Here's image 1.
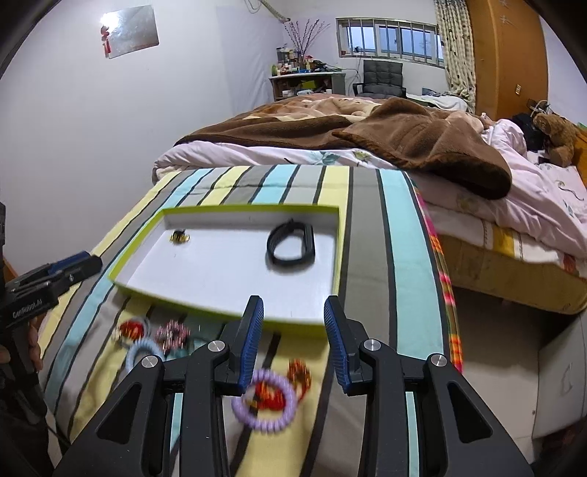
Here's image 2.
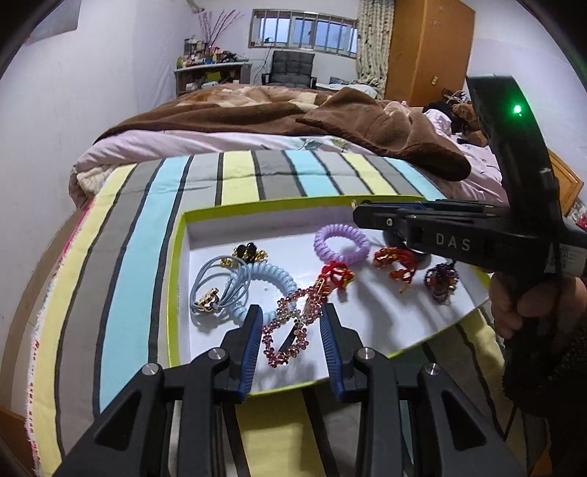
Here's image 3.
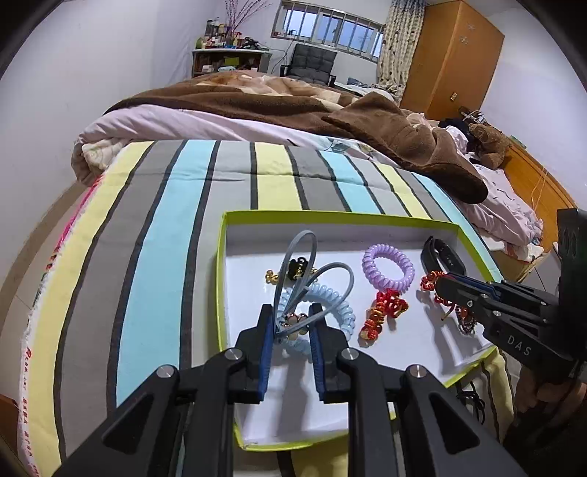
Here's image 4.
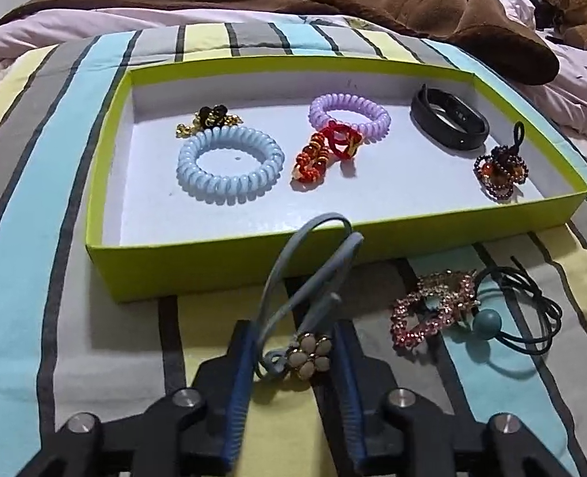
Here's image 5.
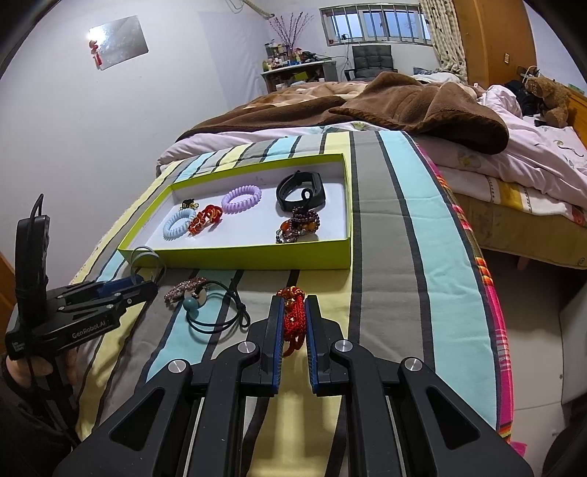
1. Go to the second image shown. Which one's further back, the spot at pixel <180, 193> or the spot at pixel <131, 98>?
The spot at pixel <131, 98>
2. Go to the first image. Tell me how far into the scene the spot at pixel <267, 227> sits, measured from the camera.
~30 cm
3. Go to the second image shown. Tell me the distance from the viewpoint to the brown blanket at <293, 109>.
~65 cm
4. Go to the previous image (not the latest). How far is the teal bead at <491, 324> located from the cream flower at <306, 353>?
~8 cm
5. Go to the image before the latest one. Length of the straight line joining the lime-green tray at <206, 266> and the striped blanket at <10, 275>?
~10 cm
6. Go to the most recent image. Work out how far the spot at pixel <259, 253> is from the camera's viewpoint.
~18 cm
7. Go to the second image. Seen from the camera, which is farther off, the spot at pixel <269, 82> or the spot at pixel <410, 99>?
The spot at pixel <269, 82>
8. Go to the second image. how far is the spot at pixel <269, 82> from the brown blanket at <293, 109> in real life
~181 cm
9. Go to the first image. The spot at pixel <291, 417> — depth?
~13 cm
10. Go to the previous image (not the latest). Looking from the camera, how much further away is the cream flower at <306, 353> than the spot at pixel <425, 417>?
~5 cm
